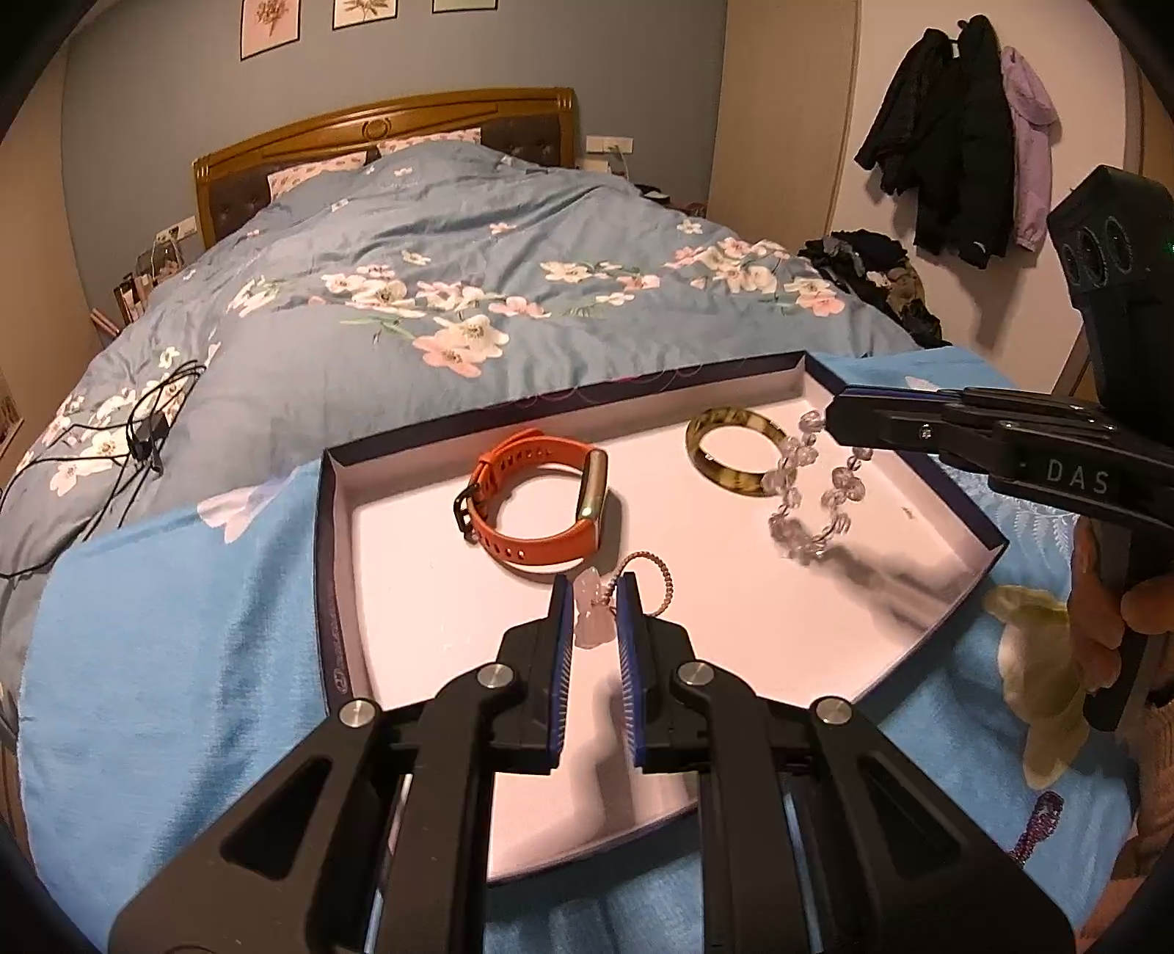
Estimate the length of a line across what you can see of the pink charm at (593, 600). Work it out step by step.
Real size: about 2.4 cm
Edge pixels: (593, 567), (595, 647)
Apparent size = sqrt((595 - 593)^2 + (647 - 567)^2) = 80 px
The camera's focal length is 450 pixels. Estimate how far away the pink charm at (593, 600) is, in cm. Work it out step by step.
Depth = focal length * real size / apparent size = 450 * 2.4 / 80 = 13.5 cm
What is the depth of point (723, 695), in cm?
7.1
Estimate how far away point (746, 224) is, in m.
2.057
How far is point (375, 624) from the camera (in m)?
0.158
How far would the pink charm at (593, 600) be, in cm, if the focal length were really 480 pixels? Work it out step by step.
Depth = focal length * real size / apparent size = 480 * 2.4 / 80 = 14.4 cm
